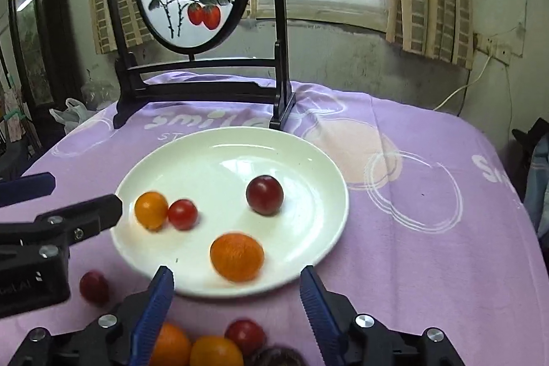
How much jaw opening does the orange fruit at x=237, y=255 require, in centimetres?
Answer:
4.3cm.
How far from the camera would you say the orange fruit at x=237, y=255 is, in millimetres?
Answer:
197mm.
